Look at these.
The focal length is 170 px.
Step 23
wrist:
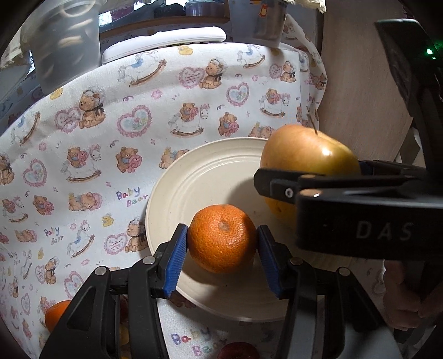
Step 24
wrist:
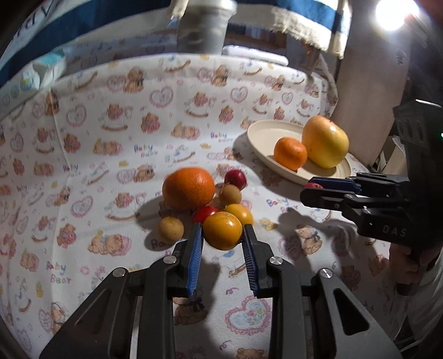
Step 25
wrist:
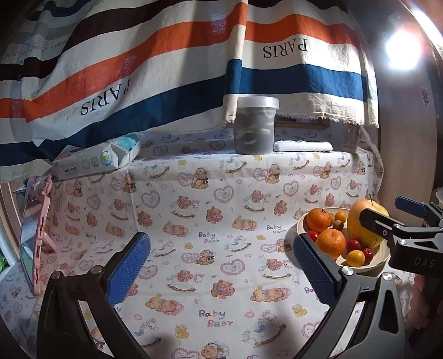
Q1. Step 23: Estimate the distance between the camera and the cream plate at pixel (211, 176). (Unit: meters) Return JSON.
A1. {"result_m": 0.190}

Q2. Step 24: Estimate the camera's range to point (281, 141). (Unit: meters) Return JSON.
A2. {"result_m": 0.225}

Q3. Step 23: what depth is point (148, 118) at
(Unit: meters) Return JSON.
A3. {"result_m": 0.154}

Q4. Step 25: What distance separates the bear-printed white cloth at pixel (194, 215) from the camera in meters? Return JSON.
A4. {"result_m": 0.306}

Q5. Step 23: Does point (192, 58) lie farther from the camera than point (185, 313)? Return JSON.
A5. {"result": true}

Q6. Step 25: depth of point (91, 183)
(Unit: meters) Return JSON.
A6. {"result_m": 0.265}

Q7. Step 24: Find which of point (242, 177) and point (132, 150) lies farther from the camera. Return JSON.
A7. {"result": "point (132, 150)"}

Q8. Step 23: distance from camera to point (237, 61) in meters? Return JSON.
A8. {"result_m": 0.162}

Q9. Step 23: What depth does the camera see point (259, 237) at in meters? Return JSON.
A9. {"result_m": 0.107}

